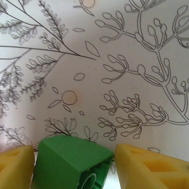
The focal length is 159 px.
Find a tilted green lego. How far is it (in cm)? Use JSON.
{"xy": [71, 162], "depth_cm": 7.5}
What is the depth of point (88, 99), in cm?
9.3
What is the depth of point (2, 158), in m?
0.074
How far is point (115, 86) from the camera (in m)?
0.090
